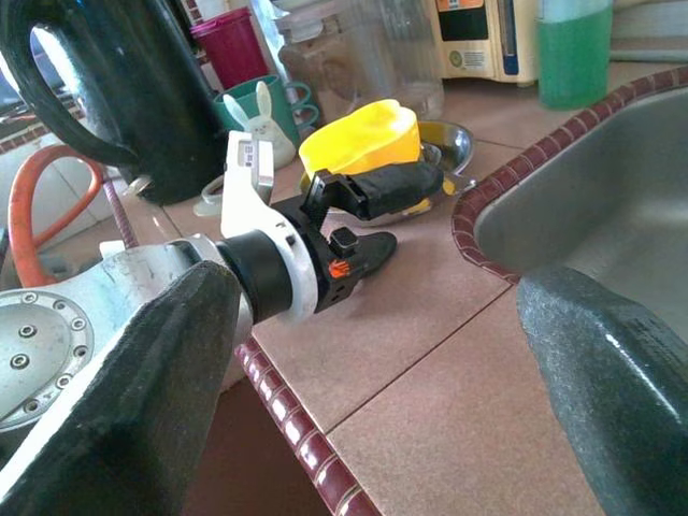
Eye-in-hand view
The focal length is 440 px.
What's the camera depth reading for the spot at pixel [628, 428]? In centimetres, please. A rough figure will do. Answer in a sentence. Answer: The z-distance from the camera to the spot at pixel [628, 428] is 7 centimeters.
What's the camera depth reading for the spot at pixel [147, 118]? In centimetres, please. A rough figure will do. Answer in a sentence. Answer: The z-distance from the camera to the spot at pixel [147, 118] is 48 centimeters.
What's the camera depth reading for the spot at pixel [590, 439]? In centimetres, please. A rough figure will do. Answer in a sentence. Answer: The z-distance from the camera to the spot at pixel [590, 439] is 8 centimeters.
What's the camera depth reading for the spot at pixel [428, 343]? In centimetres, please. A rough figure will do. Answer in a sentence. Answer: The z-distance from the camera to the spot at pixel [428, 343] is 24 centimeters.
